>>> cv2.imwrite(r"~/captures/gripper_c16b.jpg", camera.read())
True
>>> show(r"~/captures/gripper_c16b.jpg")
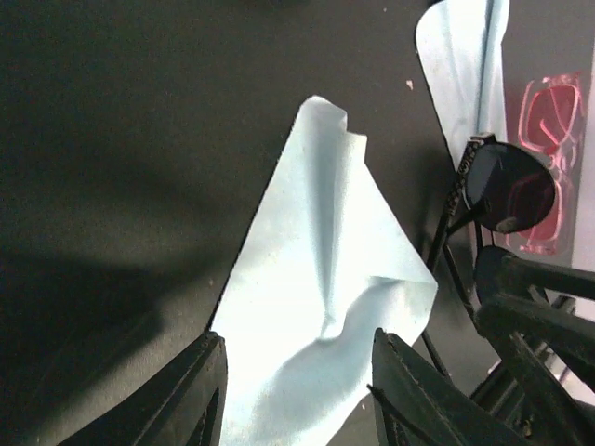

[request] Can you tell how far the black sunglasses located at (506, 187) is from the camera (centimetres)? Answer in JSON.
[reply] {"result_cm": 21.3}
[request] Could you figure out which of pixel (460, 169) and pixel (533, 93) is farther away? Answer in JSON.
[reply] {"result": "pixel (533, 93)"}
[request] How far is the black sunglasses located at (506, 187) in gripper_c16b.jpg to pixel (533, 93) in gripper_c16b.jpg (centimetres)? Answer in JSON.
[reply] {"result_cm": 15.2}
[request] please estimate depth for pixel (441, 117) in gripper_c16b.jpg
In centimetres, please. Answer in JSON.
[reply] {"result_cm": 20.6}
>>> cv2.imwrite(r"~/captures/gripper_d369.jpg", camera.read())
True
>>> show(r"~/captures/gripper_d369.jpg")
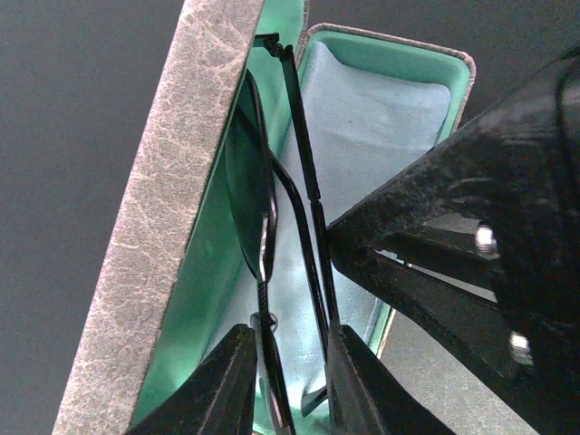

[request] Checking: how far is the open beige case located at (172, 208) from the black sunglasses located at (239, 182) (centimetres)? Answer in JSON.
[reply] {"result_cm": 2.7}
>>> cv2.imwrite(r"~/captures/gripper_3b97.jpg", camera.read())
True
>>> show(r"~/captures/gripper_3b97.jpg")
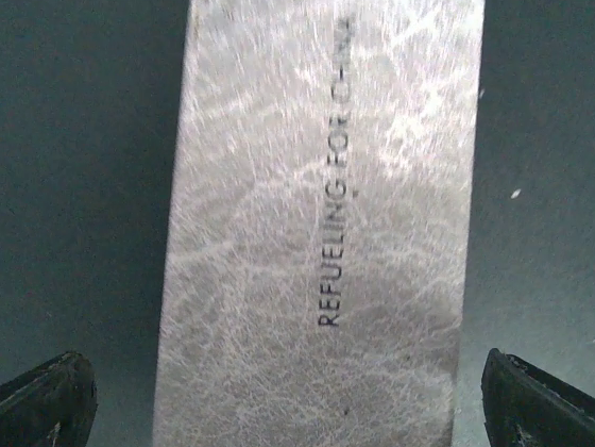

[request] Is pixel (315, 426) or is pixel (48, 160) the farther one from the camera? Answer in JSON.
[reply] {"result": "pixel (48, 160)"}
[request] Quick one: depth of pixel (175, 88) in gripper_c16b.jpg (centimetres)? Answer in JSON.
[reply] {"result_cm": 9.8}
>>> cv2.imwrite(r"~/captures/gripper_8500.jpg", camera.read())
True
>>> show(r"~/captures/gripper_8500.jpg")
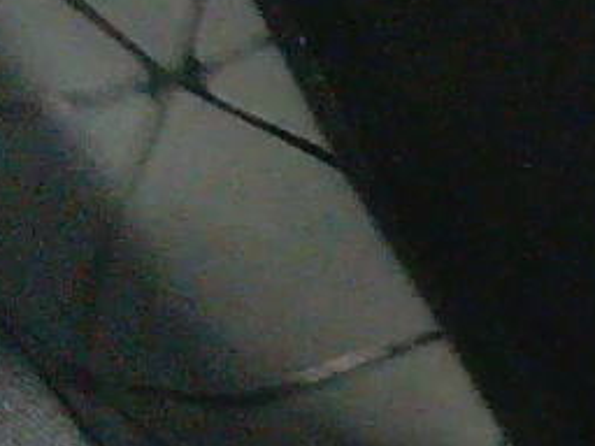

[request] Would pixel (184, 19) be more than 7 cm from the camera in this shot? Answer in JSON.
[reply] {"result": true}
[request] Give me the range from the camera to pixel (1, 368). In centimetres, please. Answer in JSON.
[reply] {"result_cm": 9.1}
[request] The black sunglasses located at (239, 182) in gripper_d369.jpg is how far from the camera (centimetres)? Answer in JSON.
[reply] {"result_cm": 10.0}
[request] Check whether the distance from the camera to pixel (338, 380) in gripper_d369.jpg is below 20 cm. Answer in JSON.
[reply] {"result": true}
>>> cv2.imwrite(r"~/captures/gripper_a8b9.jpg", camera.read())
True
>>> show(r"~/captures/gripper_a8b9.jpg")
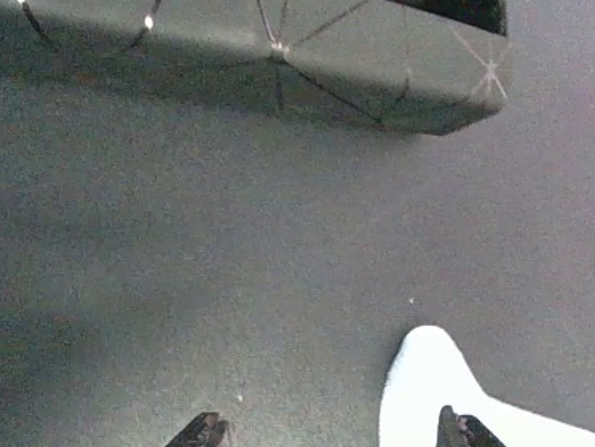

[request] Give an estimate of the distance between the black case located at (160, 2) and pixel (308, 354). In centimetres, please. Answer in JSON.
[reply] {"result_cm": 8.8}
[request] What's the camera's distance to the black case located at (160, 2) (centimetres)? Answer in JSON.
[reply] {"result_cm": 11.3}
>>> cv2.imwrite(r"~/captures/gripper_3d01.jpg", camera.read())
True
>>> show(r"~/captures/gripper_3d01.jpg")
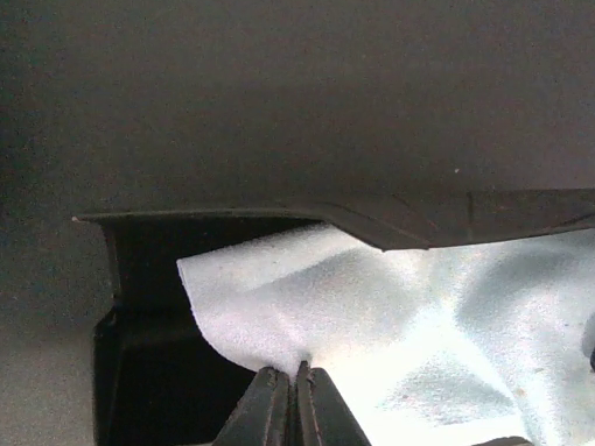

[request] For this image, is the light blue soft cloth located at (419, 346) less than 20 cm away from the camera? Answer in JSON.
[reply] {"result": true}
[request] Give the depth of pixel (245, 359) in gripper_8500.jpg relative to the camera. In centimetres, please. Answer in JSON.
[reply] {"result_cm": 10.4}
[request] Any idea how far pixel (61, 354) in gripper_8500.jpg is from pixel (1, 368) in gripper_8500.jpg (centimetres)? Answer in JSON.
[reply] {"result_cm": 0.6}
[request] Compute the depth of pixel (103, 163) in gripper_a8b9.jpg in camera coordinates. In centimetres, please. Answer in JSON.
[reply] {"result_cm": 13.3}
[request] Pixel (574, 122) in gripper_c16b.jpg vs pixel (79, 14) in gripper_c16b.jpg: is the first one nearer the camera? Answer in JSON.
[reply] {"result": false}
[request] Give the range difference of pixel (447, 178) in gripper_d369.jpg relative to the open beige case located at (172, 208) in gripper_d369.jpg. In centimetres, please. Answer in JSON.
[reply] {"result_cm": -2.0}
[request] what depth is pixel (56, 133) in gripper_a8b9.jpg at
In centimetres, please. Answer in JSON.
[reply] {"result_cm": 12.8}
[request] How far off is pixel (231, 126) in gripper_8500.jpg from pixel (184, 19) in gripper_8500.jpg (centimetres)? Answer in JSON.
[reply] {"result_cm": 1.2}
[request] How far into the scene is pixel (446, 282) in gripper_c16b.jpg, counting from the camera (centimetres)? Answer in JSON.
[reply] {"result_cm": 23.4}
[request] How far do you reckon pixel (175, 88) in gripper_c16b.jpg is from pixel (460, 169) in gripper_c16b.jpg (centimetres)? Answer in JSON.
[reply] {"result_cm": 16.3}
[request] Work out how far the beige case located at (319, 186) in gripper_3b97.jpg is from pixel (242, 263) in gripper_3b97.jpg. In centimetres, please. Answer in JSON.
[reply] {"result_cm": 2.3}
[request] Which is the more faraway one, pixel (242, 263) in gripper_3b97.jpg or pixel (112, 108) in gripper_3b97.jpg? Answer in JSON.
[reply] {"result": "pixel (112, 108) in gripper_3b97.jpg"}
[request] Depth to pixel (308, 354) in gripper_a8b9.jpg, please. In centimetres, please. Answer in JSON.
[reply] {"result_cm": 15.5}
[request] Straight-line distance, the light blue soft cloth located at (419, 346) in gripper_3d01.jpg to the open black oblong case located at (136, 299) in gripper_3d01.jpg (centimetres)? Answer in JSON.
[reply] {"result_cm": 7.9}
